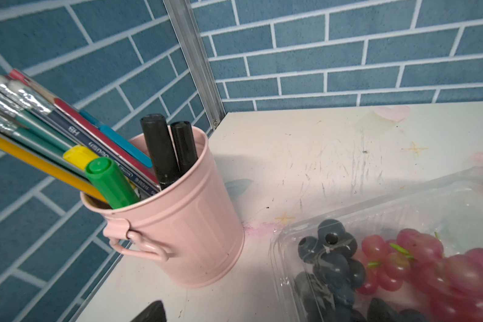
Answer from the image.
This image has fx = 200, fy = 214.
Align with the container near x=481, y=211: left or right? Right.
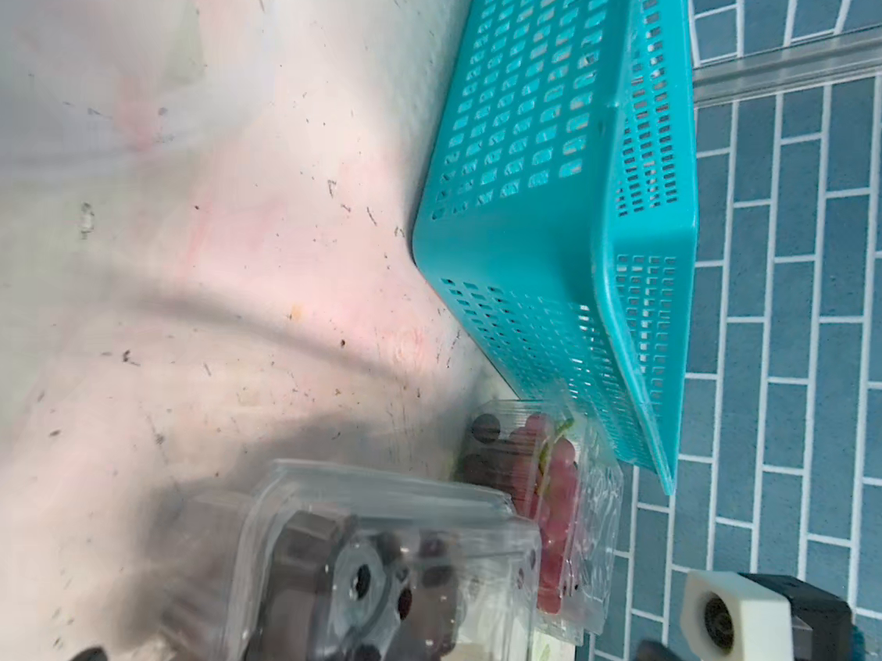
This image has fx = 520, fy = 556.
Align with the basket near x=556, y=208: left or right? Right.
